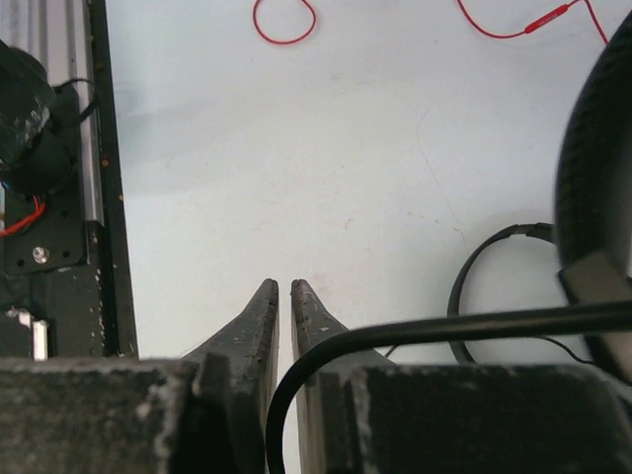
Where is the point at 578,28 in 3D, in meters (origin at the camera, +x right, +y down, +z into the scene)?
(0.307, -0.246, 0.519)

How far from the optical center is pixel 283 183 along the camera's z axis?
1.368ft

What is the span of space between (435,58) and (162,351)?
42.0 centimetres

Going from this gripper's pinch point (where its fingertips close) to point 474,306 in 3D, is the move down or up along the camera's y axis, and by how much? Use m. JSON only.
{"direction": "down", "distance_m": 0.044}

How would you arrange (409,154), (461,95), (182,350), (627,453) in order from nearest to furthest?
(627,453) < (182,350) < (409,154) < (461,95)

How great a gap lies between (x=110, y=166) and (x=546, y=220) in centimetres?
43.3

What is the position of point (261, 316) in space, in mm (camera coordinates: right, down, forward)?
(-14, 20, 105)

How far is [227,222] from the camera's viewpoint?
398 millimetres

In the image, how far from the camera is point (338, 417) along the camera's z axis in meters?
0.045

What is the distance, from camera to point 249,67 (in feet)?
1.512

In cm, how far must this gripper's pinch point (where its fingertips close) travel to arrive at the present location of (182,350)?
24.4

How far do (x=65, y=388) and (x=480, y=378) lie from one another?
0.107ft

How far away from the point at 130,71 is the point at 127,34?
0.054m

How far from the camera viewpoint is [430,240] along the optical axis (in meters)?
0.410

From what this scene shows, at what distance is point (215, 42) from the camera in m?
0.469

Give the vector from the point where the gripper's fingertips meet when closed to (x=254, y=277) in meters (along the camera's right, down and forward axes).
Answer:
(-0.044, 0.019, 0.233)

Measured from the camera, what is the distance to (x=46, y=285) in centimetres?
35.9

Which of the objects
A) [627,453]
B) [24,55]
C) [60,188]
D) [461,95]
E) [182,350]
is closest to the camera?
[627,453]

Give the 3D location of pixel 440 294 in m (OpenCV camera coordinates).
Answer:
(0.112, 0.052, 0.393)

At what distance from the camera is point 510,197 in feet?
1.421

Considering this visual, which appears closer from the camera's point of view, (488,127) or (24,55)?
(24,55)

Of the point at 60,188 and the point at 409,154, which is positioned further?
the point at 409,154

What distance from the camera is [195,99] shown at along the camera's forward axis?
0.442 m

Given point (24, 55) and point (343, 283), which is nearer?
point (24, 55)

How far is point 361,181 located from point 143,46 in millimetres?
287

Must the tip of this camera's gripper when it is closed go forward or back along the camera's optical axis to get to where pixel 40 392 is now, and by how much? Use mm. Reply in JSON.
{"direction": "back", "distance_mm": 117}

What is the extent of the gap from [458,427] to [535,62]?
22.13 inches
